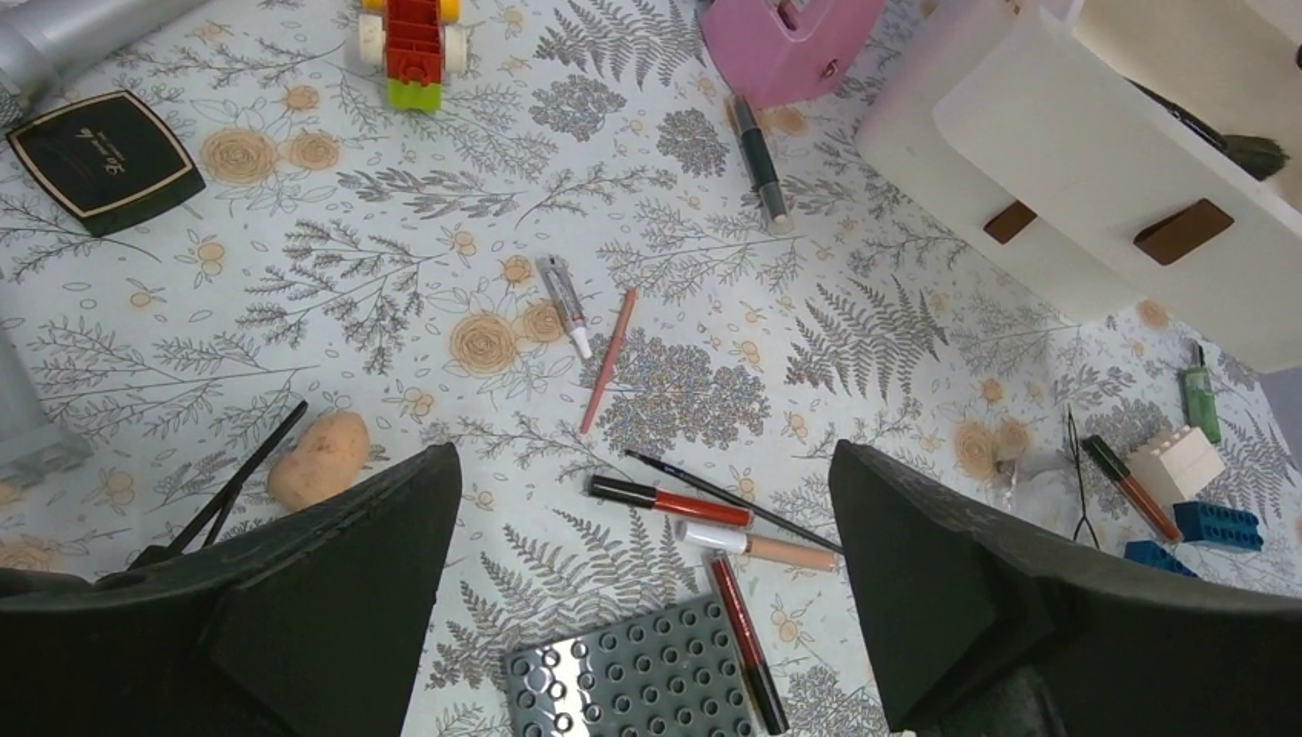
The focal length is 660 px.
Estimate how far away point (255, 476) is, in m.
0.34
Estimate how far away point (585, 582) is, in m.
0.37
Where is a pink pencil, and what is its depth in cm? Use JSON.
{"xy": [630, 298], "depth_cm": 44.1}
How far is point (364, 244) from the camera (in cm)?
39.7
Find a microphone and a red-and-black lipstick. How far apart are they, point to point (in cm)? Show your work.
Microphone: pixel (60, 34), depth: about 34.9 cm
Red-and-black lipstick: pixel (616, 490), depth: about 38.7 cm
Gap across the image: about 38.5 cm
Depth gap = 38.7 - 34.9 = 3.8 cm
Distance = sqrt(gap across the image^2 + depth gap^2) = sqrt(38.5^2 + 3.8^2) = 38.7 cm
